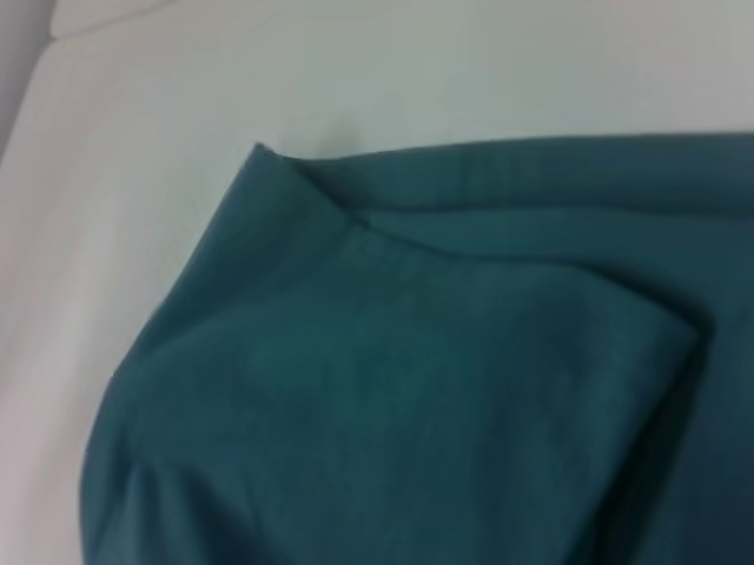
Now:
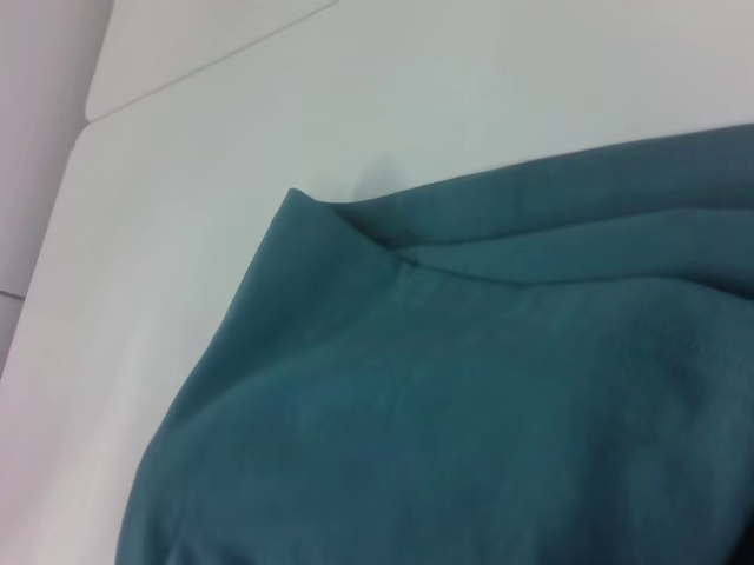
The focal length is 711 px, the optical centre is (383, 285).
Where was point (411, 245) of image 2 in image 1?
[365, 207]
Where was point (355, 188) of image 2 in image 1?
[317, 146]
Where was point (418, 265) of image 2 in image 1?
[369, 227]
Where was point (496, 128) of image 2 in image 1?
[450, 106]
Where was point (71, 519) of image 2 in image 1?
[28, 430]
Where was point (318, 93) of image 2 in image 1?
[288, 45]
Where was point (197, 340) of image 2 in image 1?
[157, 274]
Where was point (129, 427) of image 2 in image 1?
[87, 349]
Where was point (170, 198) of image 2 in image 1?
[135, 130]
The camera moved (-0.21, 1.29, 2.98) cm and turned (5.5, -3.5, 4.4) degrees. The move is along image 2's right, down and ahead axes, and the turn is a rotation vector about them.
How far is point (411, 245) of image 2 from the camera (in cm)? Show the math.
Match in image 1: (365, 207)
Lens distortion: small
Without the rotation = (365, 207) rotated by (-5.5, 3.5, -4.4) degrees = (405, 275)
Disparity in y = 275 - 245 = 30 px
Pixels from centre = 275 - 285 = -10 px
Depth = (focal length * move down - pixels from centre * move ahead) / disparity = (711 * 1.29 - (-10) * 2.98) / 30 = (917.19 - (-29.8)) / 30 = 946.99 / 30 = 31.6 cm
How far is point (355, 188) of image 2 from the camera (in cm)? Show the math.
Match in image 1: (317, 146)
Lens distortion: small
Without the rotation = (317, 146) rotated by (-5.5, 3.5, -4.4) degrees = (354, 220)
Disparity in y = 220 - 188 = 32 px
Pixels from centre = 220 - 285 = -65 px
Depth = (focal length * move down - pixels from centre * move ahead) / disparity = (711 * 1.29 - (-65) * 2.98) / 32 = (917.19 - (-193.7)) / 32 = 1110.89 / 32 = 34.7 cm
